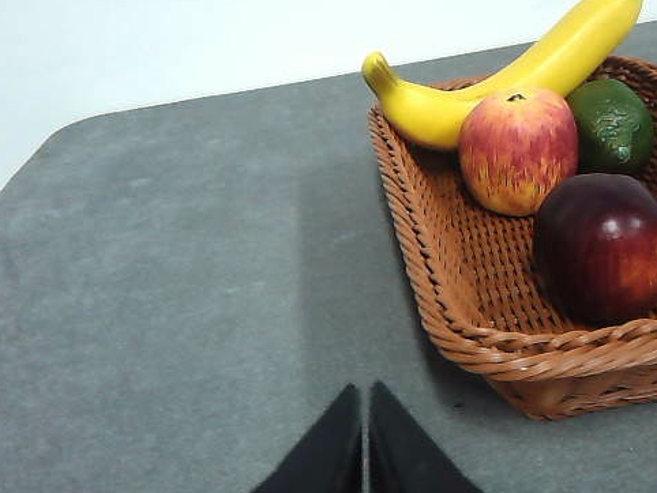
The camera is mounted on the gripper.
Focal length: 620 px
> what depth is the brown wicker basket at (x=575, y=365) at
A rough figure will do.
20cm
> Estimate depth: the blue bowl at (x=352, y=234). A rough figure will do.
This image doesn't seem to have a blue bowl in it.
> Find a green fruit. Give the pixel, then the depth in centimetres.
(x=612, y=124), 36cm
> From the camera, how far is the banana at (x=544, y=64)? A rough figure will do.
40cm
> Give a pixel on the dark maroon plum, and its distance along the optical axis in centimetres.
(x=603, y=245), 26cm
